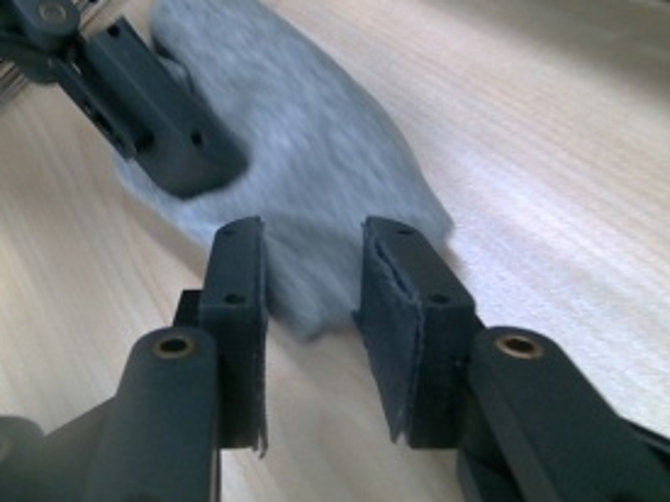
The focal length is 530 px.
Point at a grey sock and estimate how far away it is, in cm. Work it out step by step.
Location: (335, 174)
Edges: (194, 237), (339, 72)
Span in pixels = sqrt((339 - 194)^2 + (237 - 72)^2) = 220 px
True span ≈ 4.9 cm
Distance from the camera = focal length * true span / span in pixels = 530 * 4.9 / 220 = 11.8 cm
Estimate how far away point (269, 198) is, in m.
0.112
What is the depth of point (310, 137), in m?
0.111
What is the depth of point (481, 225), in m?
0.122
